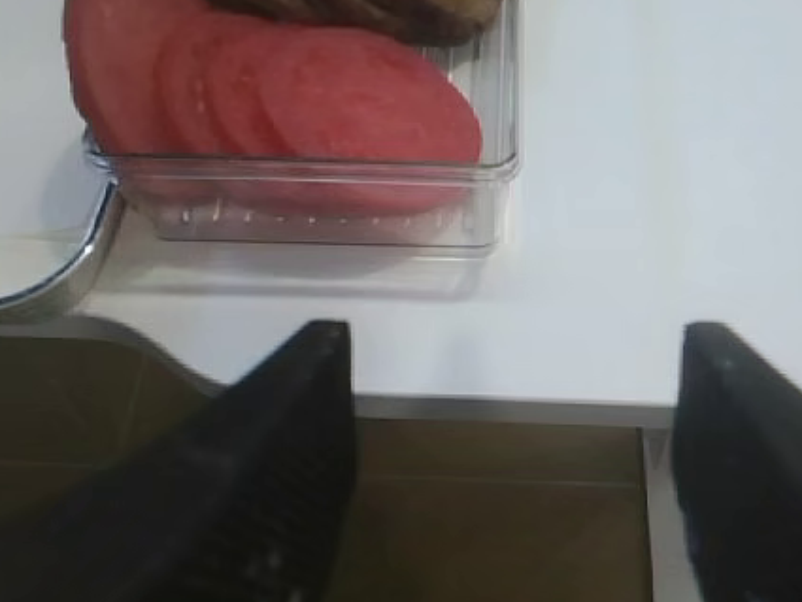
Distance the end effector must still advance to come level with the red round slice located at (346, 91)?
About 21.0 centimeters.
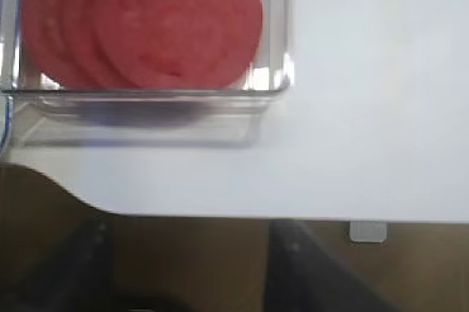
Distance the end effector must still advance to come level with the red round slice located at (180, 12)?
About 19.3 centimeters.
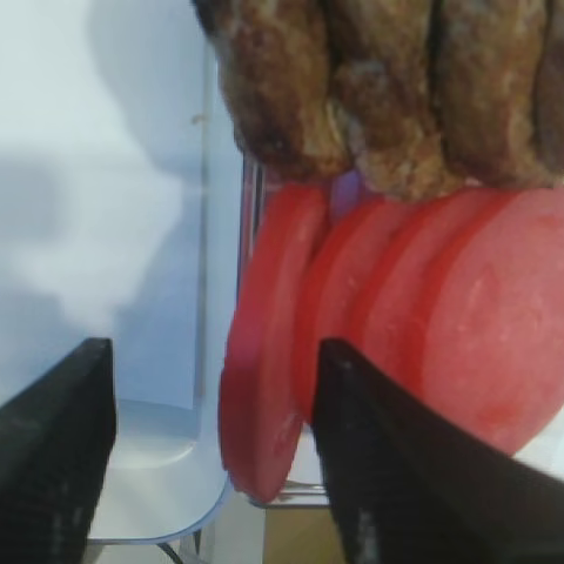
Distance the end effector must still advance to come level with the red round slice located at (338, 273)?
About 3.2 centimeters.
